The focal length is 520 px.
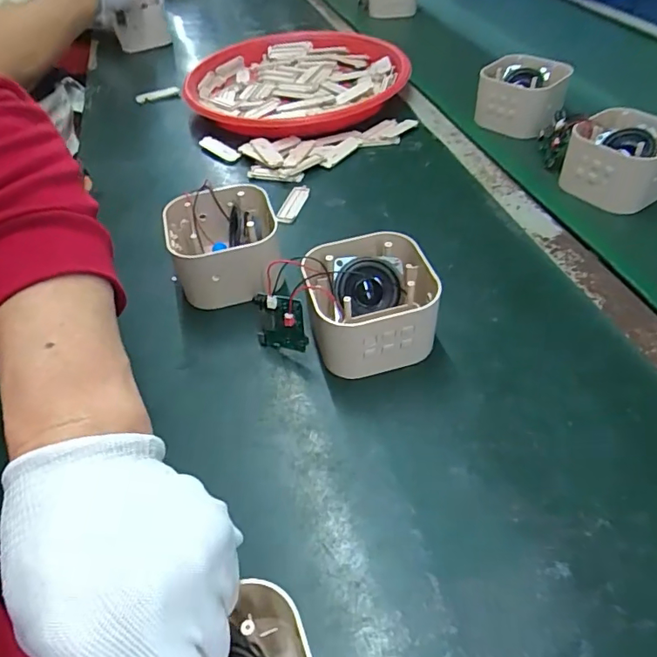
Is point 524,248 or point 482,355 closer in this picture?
point 482,355

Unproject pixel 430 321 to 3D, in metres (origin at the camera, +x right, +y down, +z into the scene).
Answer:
(0.070, -0.004, 0.356)

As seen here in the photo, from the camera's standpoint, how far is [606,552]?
0.28 m

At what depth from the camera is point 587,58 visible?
790mm

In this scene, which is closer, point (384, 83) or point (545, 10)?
point (384, 83)

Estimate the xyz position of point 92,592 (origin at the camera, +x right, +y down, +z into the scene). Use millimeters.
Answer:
(-77, 86, 169)

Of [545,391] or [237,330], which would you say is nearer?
[545,391]

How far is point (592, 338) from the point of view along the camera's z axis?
1.258 ft

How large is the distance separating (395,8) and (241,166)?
532 millimetres

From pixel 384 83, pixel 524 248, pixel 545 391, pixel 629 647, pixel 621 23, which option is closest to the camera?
pixel 629 647

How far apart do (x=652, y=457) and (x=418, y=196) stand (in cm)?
31.3

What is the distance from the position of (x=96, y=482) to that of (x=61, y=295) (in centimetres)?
9.0

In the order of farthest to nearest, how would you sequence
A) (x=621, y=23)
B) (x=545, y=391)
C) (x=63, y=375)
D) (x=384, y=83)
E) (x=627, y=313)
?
1. (x=621, y=23)
2. (x=384, y=83)
3. (x=627, y=313)
4. (x=545, y=391)
5. (x=63, y=375)

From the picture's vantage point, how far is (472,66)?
0.89m

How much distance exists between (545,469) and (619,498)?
4.2 centimetres

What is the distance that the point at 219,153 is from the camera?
0.61 meters

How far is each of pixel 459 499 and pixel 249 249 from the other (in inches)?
9.03

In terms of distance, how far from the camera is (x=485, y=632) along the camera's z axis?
26.2cm

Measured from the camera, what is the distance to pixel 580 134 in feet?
1.62

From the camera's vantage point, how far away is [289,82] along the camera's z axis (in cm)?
71.5

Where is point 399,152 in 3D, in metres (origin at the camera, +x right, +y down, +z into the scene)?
(0.079, -0.195, 0.575)

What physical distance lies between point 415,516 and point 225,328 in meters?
0.21

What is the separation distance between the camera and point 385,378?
0.38 m
